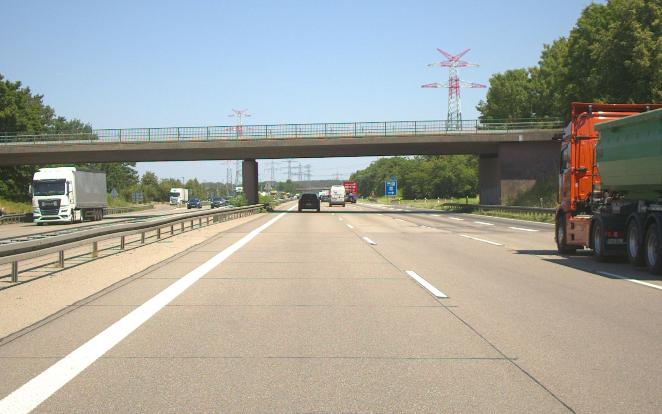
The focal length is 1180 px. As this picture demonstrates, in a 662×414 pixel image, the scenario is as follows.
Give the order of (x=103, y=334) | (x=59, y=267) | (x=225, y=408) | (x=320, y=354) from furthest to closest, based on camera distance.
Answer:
(x=59, y=267) → (x=103, y=334) → (x=320, y=354) → (x=225, y=408)

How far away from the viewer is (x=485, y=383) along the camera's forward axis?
954cm

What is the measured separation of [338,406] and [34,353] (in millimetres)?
3940

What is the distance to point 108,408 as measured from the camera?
27.6 ft

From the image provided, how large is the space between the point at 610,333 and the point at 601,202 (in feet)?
51.6

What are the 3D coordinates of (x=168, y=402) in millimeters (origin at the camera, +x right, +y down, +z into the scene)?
(-1161, 1442, 8579)

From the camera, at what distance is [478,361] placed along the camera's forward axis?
35.5 ft

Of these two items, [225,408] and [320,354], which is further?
[320,354]

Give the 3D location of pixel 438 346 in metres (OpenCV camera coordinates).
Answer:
(1.09, 1.43, 11.79)

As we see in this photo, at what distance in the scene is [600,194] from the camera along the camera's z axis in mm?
28328

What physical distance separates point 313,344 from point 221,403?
11.3 ft

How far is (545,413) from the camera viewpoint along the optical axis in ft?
27.2

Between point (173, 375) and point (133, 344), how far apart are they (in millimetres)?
2116

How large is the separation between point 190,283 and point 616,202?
12.7m

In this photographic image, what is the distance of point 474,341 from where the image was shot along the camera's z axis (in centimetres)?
1232

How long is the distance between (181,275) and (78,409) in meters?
13.3

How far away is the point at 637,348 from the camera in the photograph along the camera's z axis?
1176 cm

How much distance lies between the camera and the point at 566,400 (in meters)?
8.76

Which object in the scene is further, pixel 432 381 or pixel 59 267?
pixel 59 267

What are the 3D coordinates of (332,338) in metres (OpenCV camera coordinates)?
(0.04, 1.44, 12.54)

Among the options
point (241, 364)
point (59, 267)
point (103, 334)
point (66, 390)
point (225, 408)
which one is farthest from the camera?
point (59, 267)

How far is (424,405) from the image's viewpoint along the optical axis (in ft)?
28.0

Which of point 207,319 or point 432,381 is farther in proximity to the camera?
point 207,319
